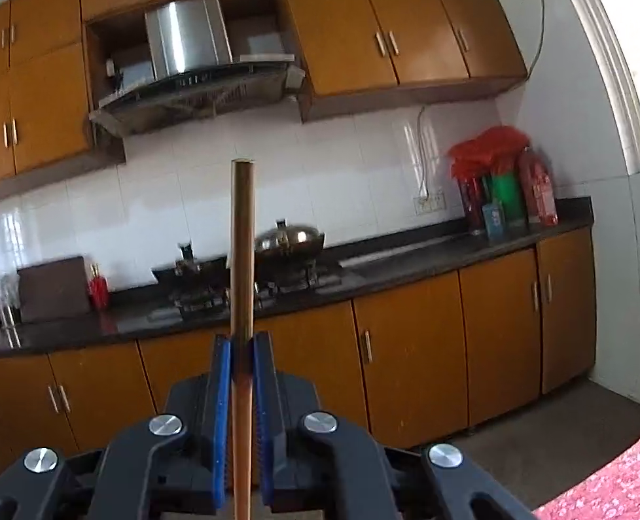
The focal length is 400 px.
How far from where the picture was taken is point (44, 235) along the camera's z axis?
1.671 m

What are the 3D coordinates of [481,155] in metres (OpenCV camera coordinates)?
(0.768, -0.467, 1.733)

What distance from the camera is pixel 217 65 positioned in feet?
4.270

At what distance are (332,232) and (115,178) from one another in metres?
1.058

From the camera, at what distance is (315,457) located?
7.4 centimetres

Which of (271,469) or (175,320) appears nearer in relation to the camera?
(271,469)

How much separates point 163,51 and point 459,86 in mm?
1301

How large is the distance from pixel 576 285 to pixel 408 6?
4.492 feet

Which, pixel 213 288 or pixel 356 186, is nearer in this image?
pixel 213 288

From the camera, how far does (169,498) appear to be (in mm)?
61

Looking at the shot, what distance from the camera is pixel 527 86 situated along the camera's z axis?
165.4 cm

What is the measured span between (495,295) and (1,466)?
7.065 ft

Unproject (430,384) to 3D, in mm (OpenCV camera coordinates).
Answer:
(418, 449, 1398)

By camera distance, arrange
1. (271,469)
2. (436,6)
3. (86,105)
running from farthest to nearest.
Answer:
1. (436,6)
2. (86,105)
3. (271,469)

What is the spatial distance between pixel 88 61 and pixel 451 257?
1.645 m

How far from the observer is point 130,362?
4.038 ft

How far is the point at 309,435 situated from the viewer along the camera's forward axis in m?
0.075

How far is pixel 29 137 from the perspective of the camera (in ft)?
4.249

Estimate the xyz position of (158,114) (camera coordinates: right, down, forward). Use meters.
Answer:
(-0.656, -0.608, 1.506)

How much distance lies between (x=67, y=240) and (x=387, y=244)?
60.97 inches

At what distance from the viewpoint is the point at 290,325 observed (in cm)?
130.2

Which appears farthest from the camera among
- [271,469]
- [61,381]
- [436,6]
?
[436,6]

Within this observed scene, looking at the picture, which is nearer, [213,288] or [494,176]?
[213,288]
